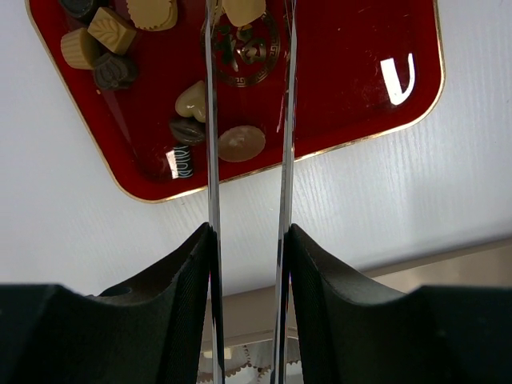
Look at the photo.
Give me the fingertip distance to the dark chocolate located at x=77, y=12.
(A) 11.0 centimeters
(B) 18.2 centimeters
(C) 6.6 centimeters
(B)

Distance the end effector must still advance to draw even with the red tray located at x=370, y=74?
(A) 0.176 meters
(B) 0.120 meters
(B)

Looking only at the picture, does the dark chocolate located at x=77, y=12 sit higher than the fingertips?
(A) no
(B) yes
(B)

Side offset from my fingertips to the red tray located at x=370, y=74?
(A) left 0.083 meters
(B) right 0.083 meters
(B)

